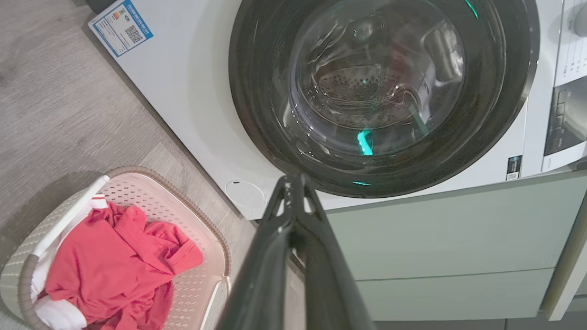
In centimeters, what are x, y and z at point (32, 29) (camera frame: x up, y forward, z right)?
(23.1, 41.8, -44.9)

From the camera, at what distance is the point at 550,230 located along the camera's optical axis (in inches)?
25.23

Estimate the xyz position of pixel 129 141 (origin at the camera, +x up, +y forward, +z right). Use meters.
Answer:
(0.049, 0.548, -0.345)

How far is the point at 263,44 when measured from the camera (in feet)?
1.343

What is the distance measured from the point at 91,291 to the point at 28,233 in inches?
5.07

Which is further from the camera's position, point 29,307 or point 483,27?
point 483,27

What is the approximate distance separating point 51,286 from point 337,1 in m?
0.561

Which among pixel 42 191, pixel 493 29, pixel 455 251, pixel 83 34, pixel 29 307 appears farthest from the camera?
pixel 455 251

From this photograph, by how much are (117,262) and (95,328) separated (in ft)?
0.306

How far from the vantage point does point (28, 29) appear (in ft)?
1.357

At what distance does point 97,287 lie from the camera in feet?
1.257

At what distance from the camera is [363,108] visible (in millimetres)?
505

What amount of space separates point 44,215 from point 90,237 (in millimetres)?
89

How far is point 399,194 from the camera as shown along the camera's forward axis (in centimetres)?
55.0

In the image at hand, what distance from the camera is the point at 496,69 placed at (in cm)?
36.5

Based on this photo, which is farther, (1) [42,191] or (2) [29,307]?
(1) [42,191]

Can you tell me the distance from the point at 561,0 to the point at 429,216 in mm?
509

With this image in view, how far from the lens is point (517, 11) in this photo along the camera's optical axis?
0.304 meters

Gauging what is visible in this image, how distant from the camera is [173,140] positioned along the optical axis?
0.647m

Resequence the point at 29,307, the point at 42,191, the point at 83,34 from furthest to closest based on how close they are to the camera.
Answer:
the point at 83,34
the point at 42,191
the point at 29,307

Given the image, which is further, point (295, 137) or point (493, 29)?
point (295, 137)

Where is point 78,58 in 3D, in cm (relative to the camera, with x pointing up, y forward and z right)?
(20.3, 48.1, -41.2)

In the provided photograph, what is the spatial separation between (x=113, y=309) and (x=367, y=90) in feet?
1.836
